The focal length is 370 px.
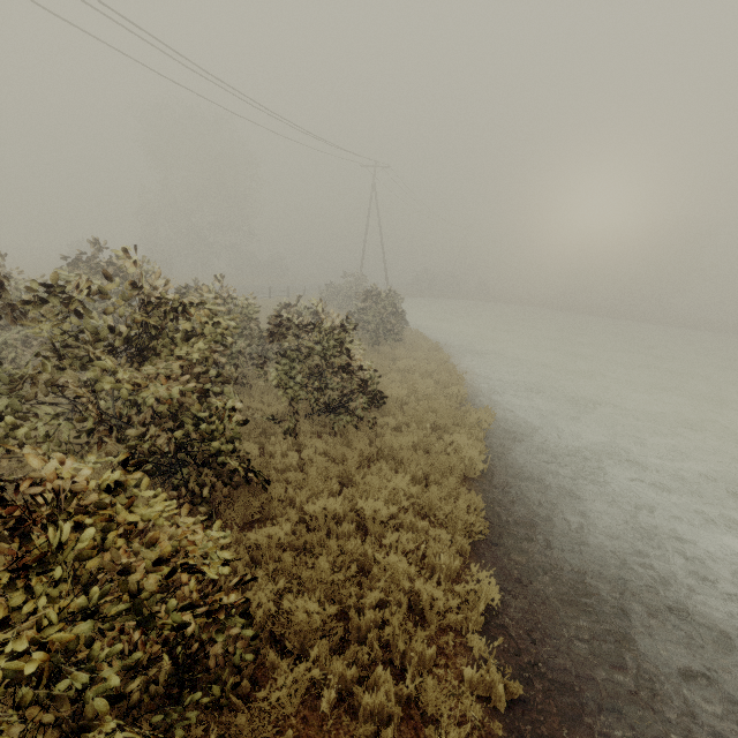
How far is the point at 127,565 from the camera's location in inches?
77.1

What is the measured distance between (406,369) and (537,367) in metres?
8.76

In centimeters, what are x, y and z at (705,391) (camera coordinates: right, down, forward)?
(1698, 114, 1864)

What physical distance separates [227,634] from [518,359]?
1979 cm

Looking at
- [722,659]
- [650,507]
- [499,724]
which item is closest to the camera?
[499,724]

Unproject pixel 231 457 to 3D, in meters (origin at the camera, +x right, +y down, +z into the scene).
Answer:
(-1.95, 1.25, 5.23)

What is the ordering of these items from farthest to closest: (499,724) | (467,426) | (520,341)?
(520,341) → (467,426) → (499,724)

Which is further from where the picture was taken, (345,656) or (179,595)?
(345,656)

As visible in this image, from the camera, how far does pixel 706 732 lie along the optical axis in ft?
12.5

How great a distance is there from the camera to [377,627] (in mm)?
4395

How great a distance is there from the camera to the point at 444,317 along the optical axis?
112ft

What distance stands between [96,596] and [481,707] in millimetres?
3855

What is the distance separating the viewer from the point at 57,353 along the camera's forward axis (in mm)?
4598

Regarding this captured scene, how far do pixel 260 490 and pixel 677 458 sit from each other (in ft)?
36.8

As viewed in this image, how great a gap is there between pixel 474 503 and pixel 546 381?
1185 centimetres

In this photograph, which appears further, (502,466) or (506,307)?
(506,307)

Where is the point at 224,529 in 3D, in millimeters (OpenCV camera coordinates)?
(-2096, 2330, 5344)

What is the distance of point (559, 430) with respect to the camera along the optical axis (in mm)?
11133

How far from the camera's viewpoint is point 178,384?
15.0 feet

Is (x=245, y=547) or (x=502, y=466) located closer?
(x=245, y=547)
